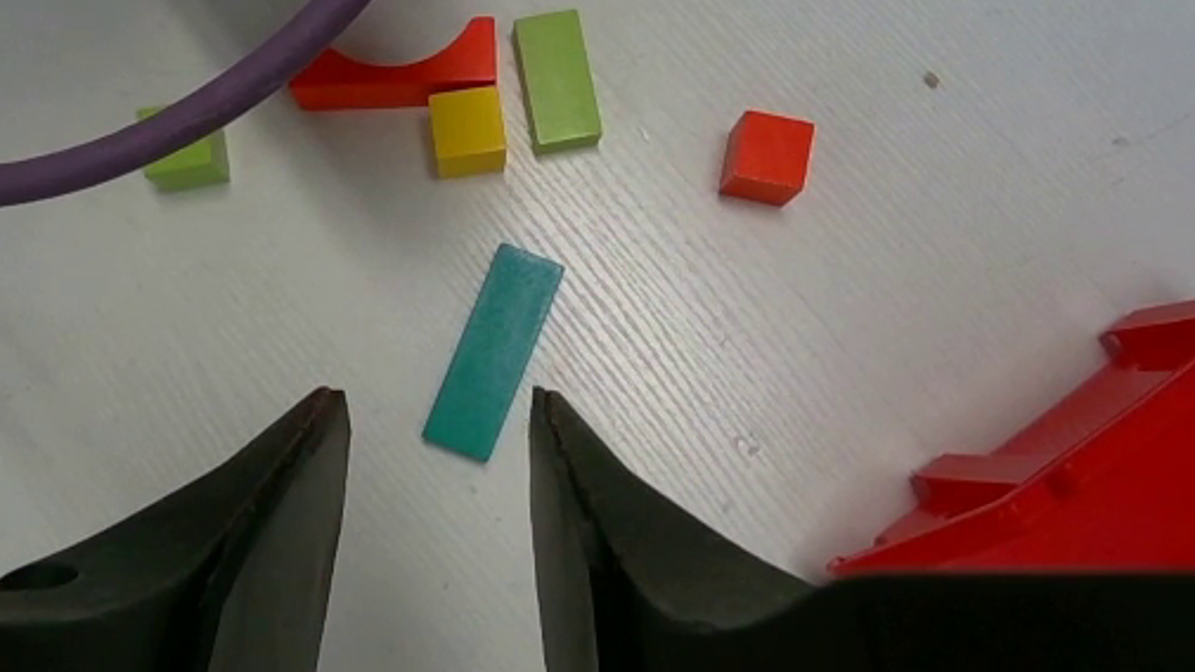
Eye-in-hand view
Scanning the photo from the right edge inward, does the yellow cube seen at (462,117) show up earlier than the orange-red cube seen at (767,159)?
=> no
Turn this photo 90° to the right: does the orange-red cube seen at (767,159) end up above or below the lime-green bar seen at (552,46)?
=> below
